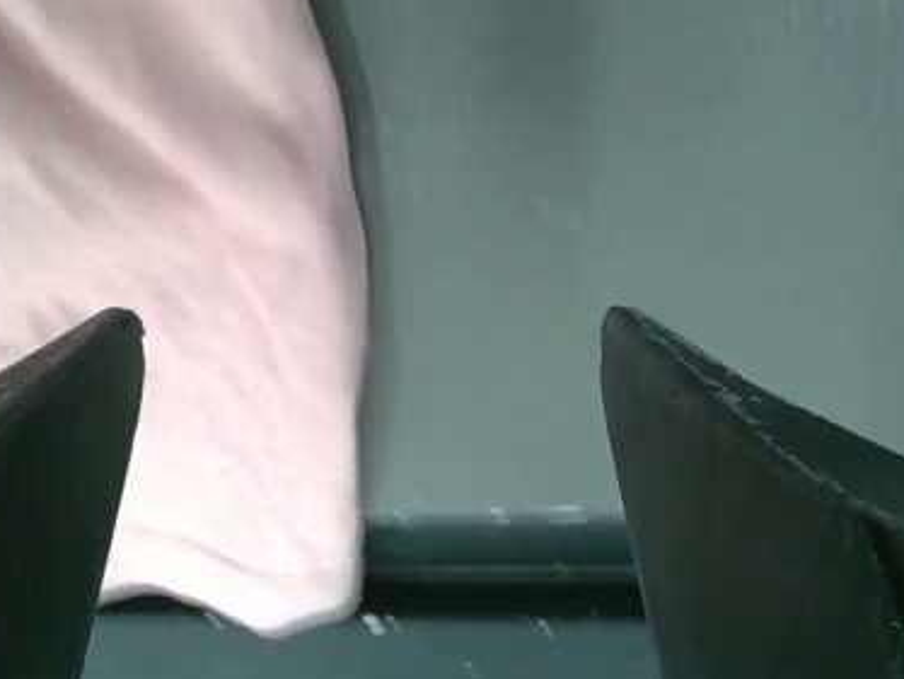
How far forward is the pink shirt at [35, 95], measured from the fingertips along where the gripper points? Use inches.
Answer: 3.3
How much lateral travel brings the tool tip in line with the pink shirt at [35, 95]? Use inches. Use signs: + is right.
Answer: -3.2
